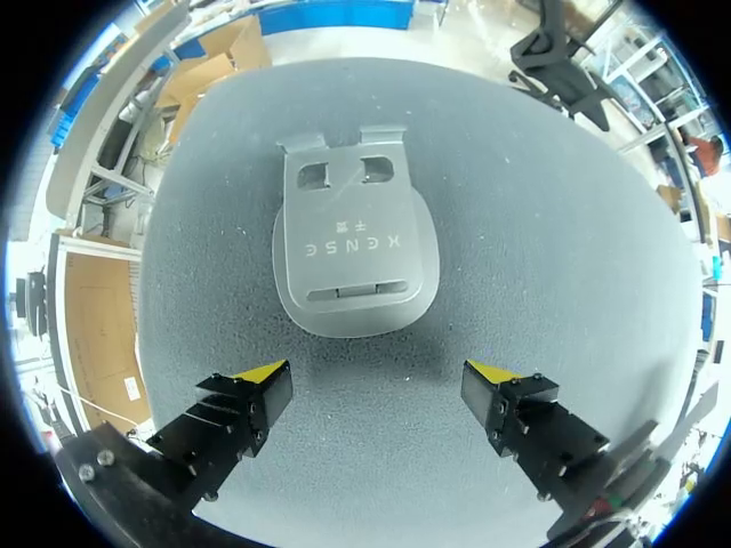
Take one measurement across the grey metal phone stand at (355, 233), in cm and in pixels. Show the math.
Actual size ~ 8.6 cm
Edges: (272, 249), (432, 220)
Size in pixels = sqrt((432 - 272)**2 + (249 - 220)**2) = 163 px
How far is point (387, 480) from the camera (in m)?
0.118
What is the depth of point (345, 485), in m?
0.116
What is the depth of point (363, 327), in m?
0.119
